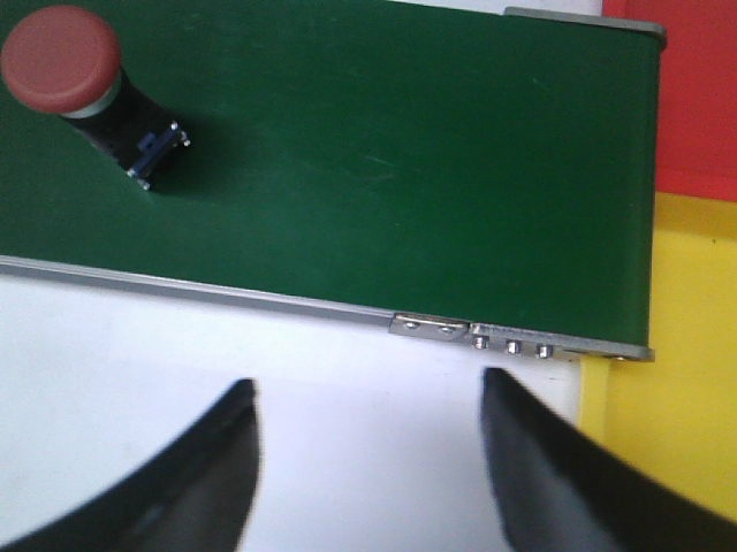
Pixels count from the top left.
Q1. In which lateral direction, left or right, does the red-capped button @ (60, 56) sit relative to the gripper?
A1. Left.

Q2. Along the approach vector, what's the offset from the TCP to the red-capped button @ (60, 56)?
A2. 3.6 in.

